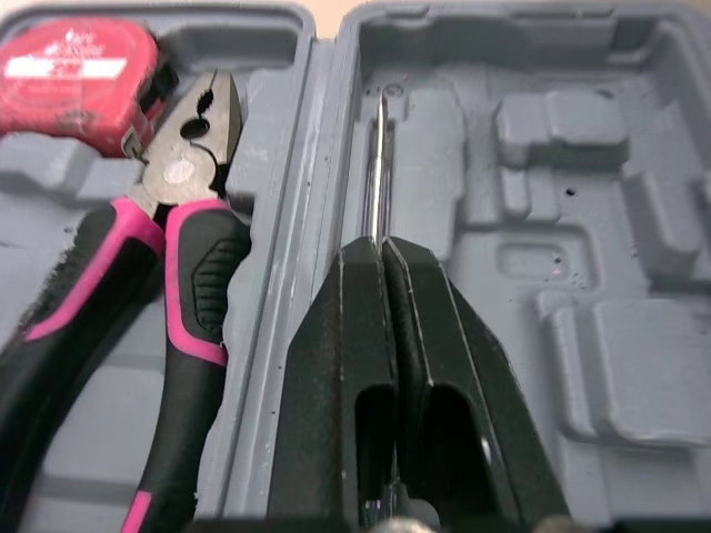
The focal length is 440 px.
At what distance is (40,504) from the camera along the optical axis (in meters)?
0.096

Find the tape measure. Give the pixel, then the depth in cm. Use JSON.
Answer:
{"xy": [77, 68], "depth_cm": 13.4}

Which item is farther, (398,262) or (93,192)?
(93,192)

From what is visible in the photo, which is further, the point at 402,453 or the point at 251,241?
the point at 251,241

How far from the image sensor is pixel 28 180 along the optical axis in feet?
0.400

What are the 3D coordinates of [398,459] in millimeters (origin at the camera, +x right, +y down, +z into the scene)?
(6, 29, 66)

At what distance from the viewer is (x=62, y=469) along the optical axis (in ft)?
0.323

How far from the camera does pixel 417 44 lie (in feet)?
0.464

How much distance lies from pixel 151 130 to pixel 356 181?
71 millimetres

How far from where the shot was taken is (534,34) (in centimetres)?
13.7

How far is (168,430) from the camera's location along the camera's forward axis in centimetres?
8.8

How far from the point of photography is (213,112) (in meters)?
0.129

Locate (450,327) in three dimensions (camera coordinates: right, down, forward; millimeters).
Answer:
(14, 9, 65)

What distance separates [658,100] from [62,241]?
0.188 meters

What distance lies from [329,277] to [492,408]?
1.58 inches

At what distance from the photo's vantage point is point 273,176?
115 mm

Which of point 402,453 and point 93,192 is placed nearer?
point 402,453

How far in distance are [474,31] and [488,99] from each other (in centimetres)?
2.1
